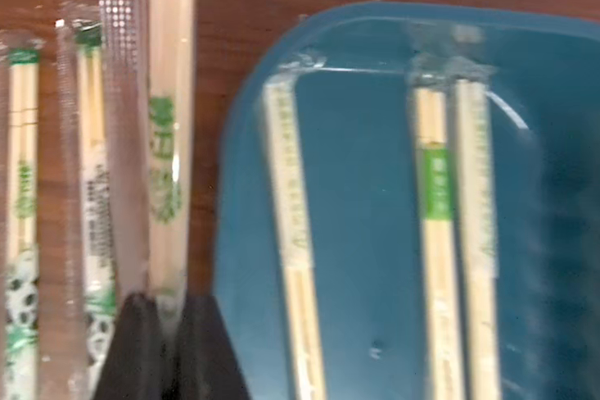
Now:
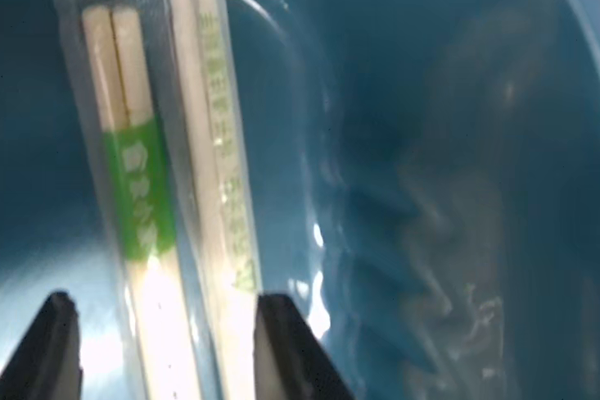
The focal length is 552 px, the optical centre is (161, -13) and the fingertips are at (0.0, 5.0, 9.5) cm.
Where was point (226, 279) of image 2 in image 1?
[477, 245]
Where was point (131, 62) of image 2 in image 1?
[438, 118]
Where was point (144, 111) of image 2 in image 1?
[443, 143]
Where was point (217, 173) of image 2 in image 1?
[477, 184]
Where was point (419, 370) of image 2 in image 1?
[588, 315]
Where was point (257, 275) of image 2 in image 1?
[496, 248]
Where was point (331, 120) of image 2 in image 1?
[543, 177]
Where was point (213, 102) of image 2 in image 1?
[477, 146]
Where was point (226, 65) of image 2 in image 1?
[487, 129]
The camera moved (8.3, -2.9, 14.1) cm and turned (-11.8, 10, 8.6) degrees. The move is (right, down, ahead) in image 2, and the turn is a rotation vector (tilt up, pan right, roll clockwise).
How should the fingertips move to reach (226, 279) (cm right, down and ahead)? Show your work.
Same point in image 1: (477, 245)
Lens distortion: small
Corrected for the turn = (477, 245) rotated by (11.8, -10, -8.6) degrees = (367, 67)
Disparity in y = 67 - 279 = -212 px
Pixels from centre = 67 - (-13) = 80 px
Depth = (focal length × move down - pixels from centre × move ahead) / disparity = (552 × (-2.9) - 80 × 14.1) / (-212) = (-1600.8 - 1128) / (-212) = -2728.8 / (-212) = 12.9 cm
Right of the camera ≈ 1.5 cm
Down from the camera ≈ 6.3 cm
Offset = (right, down, depth) - fingertips = (1.5, 6.3, 12.9) - (0.0, 5.0, 9.5) = (1.5, 1.3, 3.4) cm
Would the fingertips close on that exact spot? no
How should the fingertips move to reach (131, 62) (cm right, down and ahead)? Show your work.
Same point in image 1: (438, 118)
Lens distortion: small
Corrected for the turn = (438, 118) rotated by (11.8, -10, -8.6) degrees = (329, -35)
Disparity in x = 329 - 131 = 198 px
Pixels from centre = 329 - 161 = 168 px
Depth = (focal length × move right - pixels from centre × move ahead) / disparity = (552 × 8.3 - 168 × 14.1) / 198 = (4581.6 - 2368.8) / 198 = 2212.8 / 198 = 11.2 cm
Right of the camera = (x - centre x) × depth / focal length = (131 - 161) × 11.2 / 552 = -0.6 cm
Down from the camera = (y - centre y) × depth / focal length = (62 - (-13)) × 11.2 / 552 = 1.5 cm
Offset = (right, down, depth) - fingertips = (-0.6, 1.5, 11.2) - (0.0, 5.0, 9.5) = (-0.6, -3.5, 1.7) cm
Would the fingertips close on that exact spot? no
